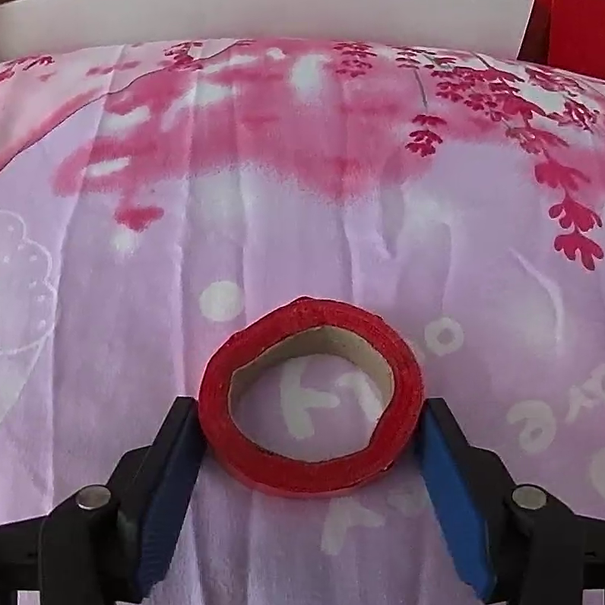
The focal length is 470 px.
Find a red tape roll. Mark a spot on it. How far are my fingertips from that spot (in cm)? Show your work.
Where the fingertips would meet: at (304, 411), depth: about 13.1 cm
Red tape roll: at (305, 327), depth: about 12.4 cm
Ahead = object depth - fingertip depth = 12.4 - 13.1 = -0.7 cm
Right of the fingertips: about 0.0 cm
Down from the fingertips: about -2.5 cm
Total distance = sqrt(ahead^2 + right^2 + down^2) = sqrt((-0.7)^2 + 0.0^2 + (-2.5)^2) = 2.6 cm
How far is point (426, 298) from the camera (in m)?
0.145
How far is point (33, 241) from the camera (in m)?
0.151
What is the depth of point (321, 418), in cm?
12.2
